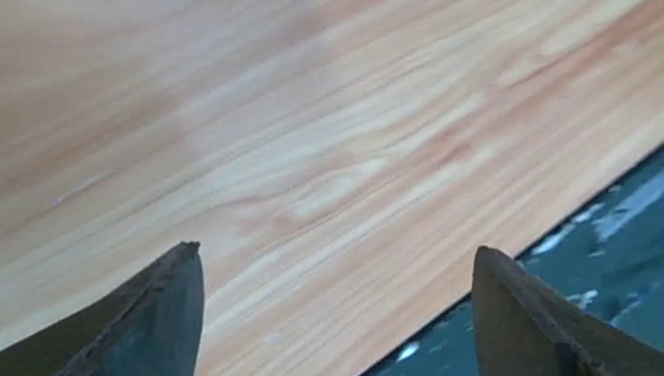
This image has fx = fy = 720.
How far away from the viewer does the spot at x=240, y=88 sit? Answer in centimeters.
21 cm
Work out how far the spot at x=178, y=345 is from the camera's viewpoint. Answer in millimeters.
127 mm
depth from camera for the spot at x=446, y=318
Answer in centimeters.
28 cm
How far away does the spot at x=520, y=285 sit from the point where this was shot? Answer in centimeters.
12 cm
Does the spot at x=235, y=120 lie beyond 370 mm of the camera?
No
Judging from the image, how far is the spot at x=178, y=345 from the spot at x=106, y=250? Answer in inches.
3 in
